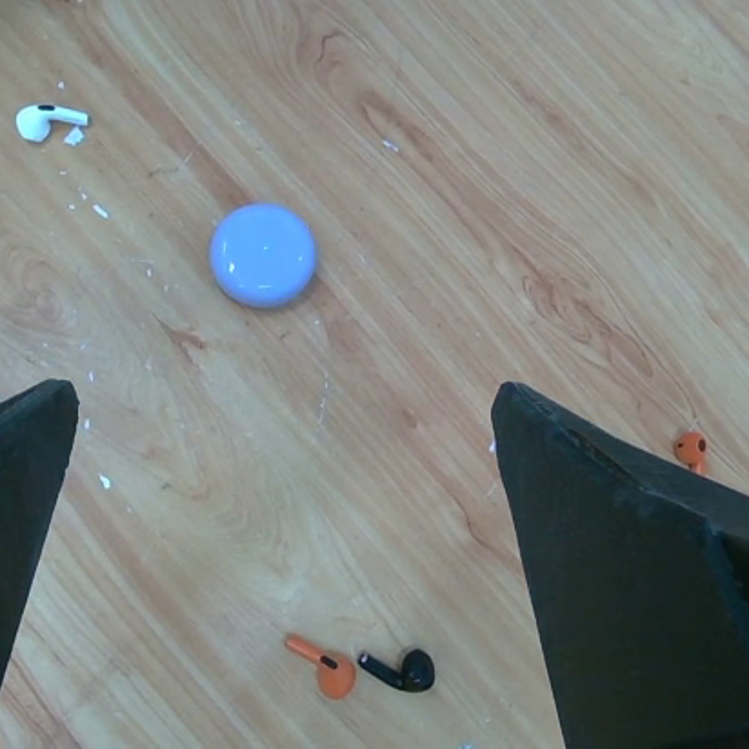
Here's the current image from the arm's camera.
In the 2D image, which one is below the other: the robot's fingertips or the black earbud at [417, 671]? the black earbud at [417, 671]
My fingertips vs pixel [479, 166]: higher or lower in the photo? lower
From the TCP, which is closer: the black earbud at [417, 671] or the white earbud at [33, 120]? closer: the black earbud
